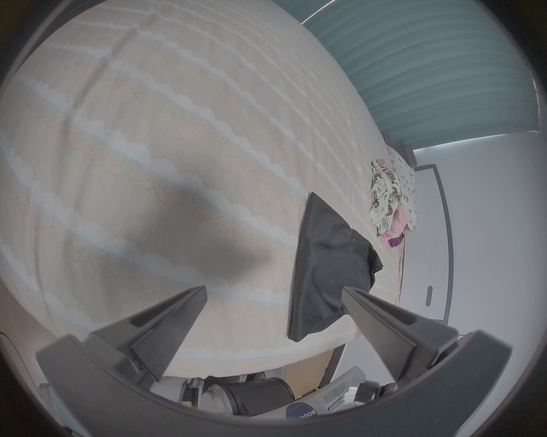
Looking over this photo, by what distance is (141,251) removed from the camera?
91 millimetres

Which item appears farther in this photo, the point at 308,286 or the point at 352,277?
the point at 352,277

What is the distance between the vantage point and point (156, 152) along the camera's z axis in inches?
4.04

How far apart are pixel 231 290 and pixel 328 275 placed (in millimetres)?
164

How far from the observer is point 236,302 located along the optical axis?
13.7 centimetres

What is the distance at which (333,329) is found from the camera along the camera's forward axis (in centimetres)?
25.5

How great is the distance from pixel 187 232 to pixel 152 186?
0.162ft

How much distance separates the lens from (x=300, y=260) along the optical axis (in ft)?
0.632

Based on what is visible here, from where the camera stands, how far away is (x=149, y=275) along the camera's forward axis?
9.3 centimetres

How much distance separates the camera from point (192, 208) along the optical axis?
121 mm

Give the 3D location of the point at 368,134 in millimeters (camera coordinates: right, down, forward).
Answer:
(487, -428, 609)

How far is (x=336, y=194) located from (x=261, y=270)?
0.222 m

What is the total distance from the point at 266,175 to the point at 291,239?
0.289ft

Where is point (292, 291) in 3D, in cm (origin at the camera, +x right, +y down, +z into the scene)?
(2.6, 9.8, 18.6)

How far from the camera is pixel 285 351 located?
0.170 meters

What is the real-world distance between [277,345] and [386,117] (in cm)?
192.0

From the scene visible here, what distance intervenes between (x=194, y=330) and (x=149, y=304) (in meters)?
0.048

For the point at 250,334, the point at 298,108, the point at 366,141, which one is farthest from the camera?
the point at 366,141

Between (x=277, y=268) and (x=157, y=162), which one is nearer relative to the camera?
(x=157, y=162)

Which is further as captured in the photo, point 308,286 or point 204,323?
point 308,286

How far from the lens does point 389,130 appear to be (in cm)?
122.3

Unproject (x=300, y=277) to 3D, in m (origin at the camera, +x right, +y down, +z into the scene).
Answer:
(0.036, 0.079, 0.189)

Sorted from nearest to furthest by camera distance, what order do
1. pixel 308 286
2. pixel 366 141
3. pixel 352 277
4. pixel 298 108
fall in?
pixel 308 286, pixel 298 108, pixel 352 277, pixel 366 141
